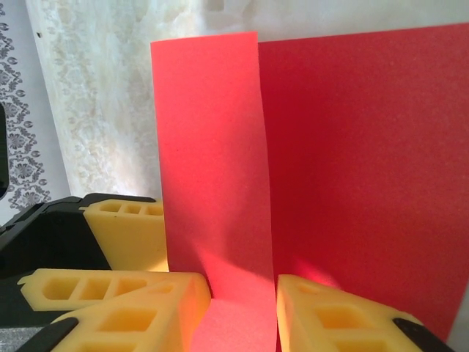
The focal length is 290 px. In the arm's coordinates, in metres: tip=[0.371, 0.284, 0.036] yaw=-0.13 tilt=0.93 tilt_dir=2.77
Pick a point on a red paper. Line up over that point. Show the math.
Red paper: pixel (207, 89)
Going straight down, the gripper lands at: (241, 285)
Gap right in the picture: about -0.010 m
Gap up in the picture: about 0.062 m
Picture right, in the arm's axes = (cos(yaw), sin(yaw)) = (cos(-0.13), sin(-0.13)) = (0.992, -0.130)
Picture up, in the arm's axes = (-sin(yaw), cos(yaw)) = (0.130, 0.992)
Move = gap right * picture right + gap up * picture up = -0.010 * (0.992, -0.130) + 0.062 * (0.130, 0.992) = (-0.002, 0.063) m
New position = tip + move = (0.371, 0.284) + (-0.002, 0.063) = (0.369, 0.347) m
Length of the move = sqrt((-0.002)^2 + 0.063^2) = 0.063 m
Lined up already (within 0.02 m)? 0.063 >= 0.02, so no
